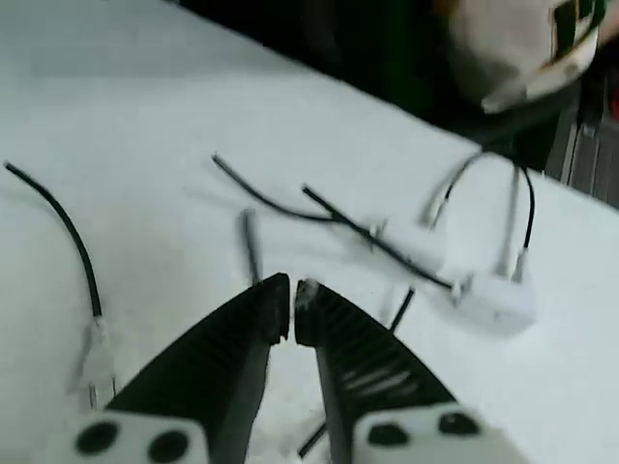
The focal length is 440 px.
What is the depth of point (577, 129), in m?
1.44
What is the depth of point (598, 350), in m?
0.31
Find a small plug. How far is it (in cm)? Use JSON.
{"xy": [98, 379], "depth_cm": 25.0}
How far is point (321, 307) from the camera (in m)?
0.12
